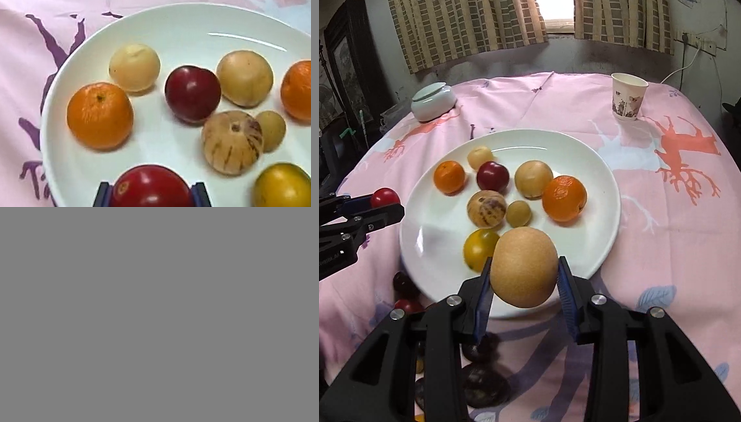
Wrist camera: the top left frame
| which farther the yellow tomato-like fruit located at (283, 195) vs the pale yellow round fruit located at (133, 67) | The pale yellow round fruit |
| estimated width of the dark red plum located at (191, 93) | 39 mm |
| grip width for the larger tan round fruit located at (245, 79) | 45 mm |
